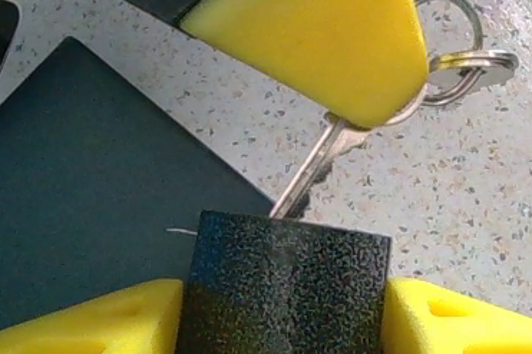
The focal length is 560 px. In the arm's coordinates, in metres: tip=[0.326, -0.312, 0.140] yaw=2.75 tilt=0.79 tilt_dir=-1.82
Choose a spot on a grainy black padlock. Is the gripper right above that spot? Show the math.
Grainy black padlock: pixel (284, 310)
Where the gripper would land: (284, 313)
Error right in the image ≈ 0.002 m
Error up in the image ≈ 0.001 m
Image right, in the arm's axes = (cos(yaw), sin(yaw)) = (cos(2.75), sin(2.75)) = (-0.924, 0.382)
Image up, in the arm's axes = (-sin(yaw), cos(yaw)) = (-0.382, -0.924)
Move = error right · image right + error up · image up = 0.002 · (-0.924, 0.382) + 0.001 · (-0.382, -0.924) = (-0.002, 0.000) m
Goal = tip + move = (0.326, -0.312) + (-0.002, 0.000) = (0.324, -0.312) m
Length of the move = √((-0.002)² + 0.000²) = 0.002 m
Lined up (within 0.02 m)? 0.002 < 0.02, so yes
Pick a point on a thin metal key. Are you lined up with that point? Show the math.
Thin metal key: pixel (313, 169)
Where the gripper would land: (284, 313)
Error right in the image ≈ 0.006 m
Error up in the image ≈ 0.023 m
Image right, in the arm's axes = (cos(yaw), sin(yaw)) = (cos(2.75), sin(2.75)) = (-0.924, 0.382)
Image up, in the arm's axes = (-sin(yaw), cos(yaw)) = (-0.382, -0.924)
Move = error right · image right + error up · image up = 0.006 · (-0.924, 0.382) + 0.023 · (-0.382, -0.924) = (-0.014, -0.019) m
Goal = tip + move = (0.326, -0.312) + (-0.014, -0.019) = (0.312, -0.331) m
Length of the move = √((-0.014)² + (-0.019)²) = 0.024 m
Lined up (within 0.02 m)? 0.024 ≥ 0.02, so no
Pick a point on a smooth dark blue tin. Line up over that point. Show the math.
Smooth dark blue tin: pixel (62, 195)
Where the gripper would land: (284, 313)
Error right in the image ≈ -0.042 m
Error up in the image ≈ 0.020 m
Image right, in the arm's axes = (cos(yaw), sin(yaw)) = (cos(2.75), sin(2.75)) = (-0.924, 0.382)
Image up, in the arm's axes = (-sin(yaw), cos(yaw)) = (-0.382, -0.924)
Move = error right · image right + error up · image up = -0.042 · (-0.924, 0.382) + 0.020 · (-0.382, -0.924) = (0.031, -0.035) m
Goal = tip + move = (0.326, -0.312) + (0.031, -0.035) = (0.357, -0.347) m
Length of the move = √(0.031² + (-0.035)²) = 0.047 m
Lined up to begin with (within 0.02 m)? 0.047 ≥ 0.02, so no
